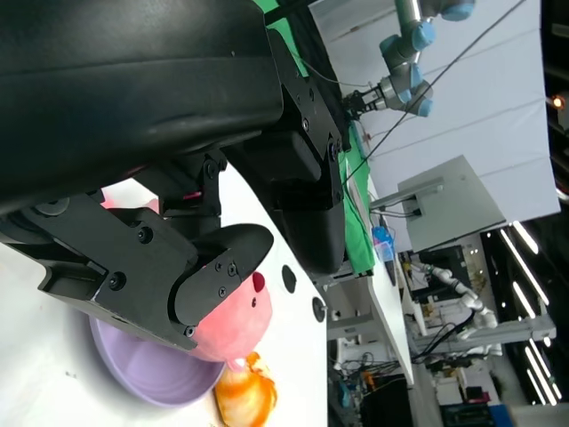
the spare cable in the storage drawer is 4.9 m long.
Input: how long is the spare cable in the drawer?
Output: the spare cable is 4.9 m long.
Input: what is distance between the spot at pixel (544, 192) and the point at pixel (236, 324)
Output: 94.4 inches
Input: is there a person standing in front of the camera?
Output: no, nobody's there
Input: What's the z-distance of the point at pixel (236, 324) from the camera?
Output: 12.5 inches
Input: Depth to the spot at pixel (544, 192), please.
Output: 82.7 inches
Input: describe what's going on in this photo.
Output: a black robot gripper is close to the camera, over a white surface with a purple bowl, a soft pink object and something shiny and orange. in the background there's a robot arm with light blue joints, some green material and a cluttered room with bright strip lights.
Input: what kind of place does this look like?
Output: a robotics lab or workshop
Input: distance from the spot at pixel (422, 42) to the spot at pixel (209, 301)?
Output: 51.3 inches
